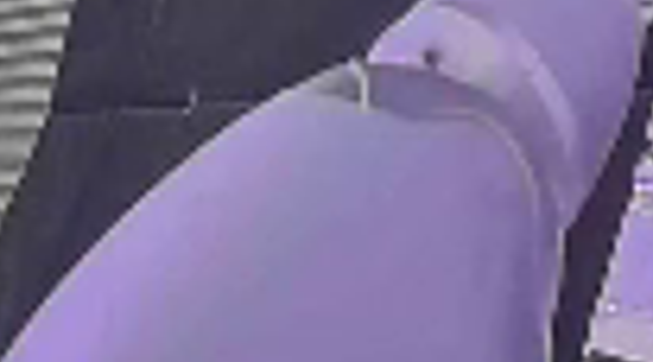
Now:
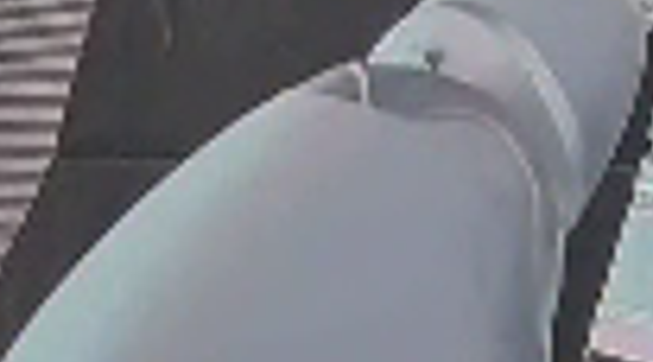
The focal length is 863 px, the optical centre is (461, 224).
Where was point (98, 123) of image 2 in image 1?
[91, 77]
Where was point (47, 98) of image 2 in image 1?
[41, 55]
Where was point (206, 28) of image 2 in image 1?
out of view
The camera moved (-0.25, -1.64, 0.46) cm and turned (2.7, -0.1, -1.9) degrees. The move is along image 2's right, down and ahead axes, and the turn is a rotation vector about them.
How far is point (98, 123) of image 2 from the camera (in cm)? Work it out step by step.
In image 1: (91, 77)
Lens distortion: too large to triangulate
Estimated depth ≈ 108.4 cm
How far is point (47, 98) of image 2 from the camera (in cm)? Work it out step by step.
In image 1: (41, 55)
Lens distortion: too large to triangulate
Estimated depth ≈ 116.2 cm
